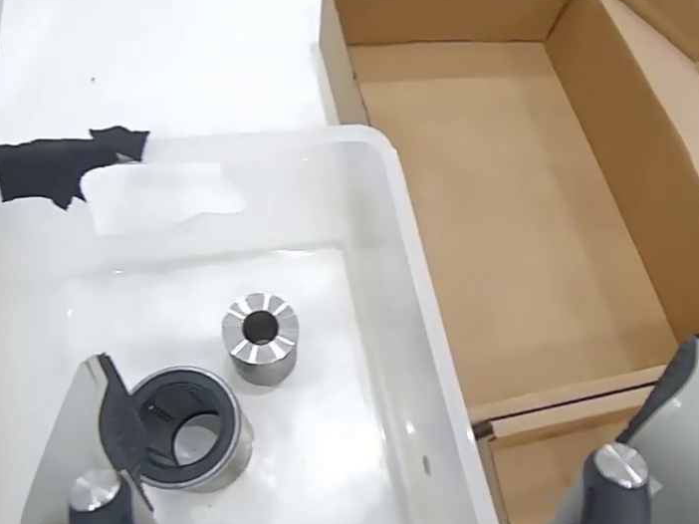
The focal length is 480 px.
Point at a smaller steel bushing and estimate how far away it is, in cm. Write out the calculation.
Location: (260, 359)
Edge pixels: (223, 339), (297, 339)
Size in the image = 297 - 223 = 74 px
Real size ~ 3.6 cm
Distance from the camera = focal length * real size / size in the image = 480 * 3.6 / 74 = 23.4 cm
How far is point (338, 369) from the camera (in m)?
0.289
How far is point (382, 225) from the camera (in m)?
0.242
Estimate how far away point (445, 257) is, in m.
0.326
